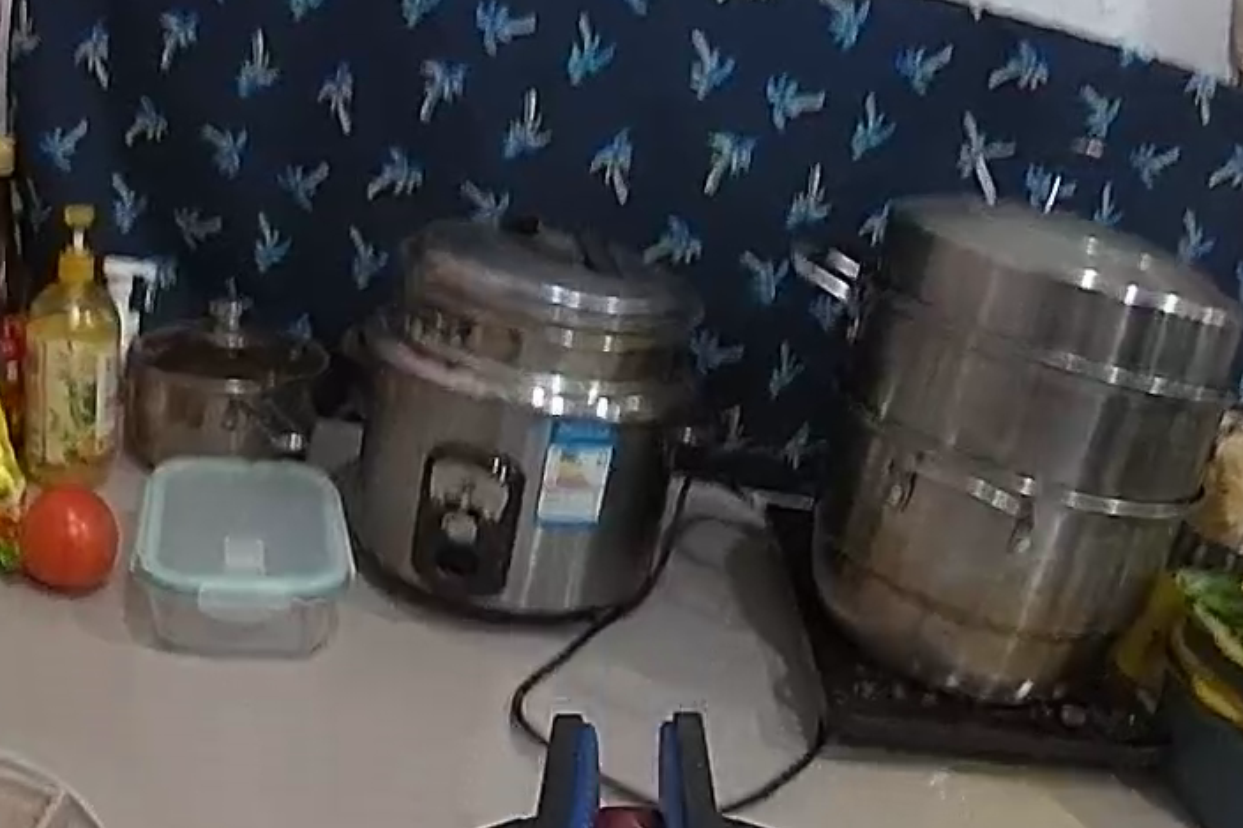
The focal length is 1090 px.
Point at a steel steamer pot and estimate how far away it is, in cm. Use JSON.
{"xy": [1032, 447], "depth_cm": 65.5}
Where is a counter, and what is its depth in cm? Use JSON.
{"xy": [449, 747], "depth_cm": 64.7}
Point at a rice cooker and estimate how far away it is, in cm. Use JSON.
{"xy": [525, 447], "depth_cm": 72.8}
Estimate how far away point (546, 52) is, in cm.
90.9
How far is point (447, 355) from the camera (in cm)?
73.1
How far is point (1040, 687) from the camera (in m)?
0.733
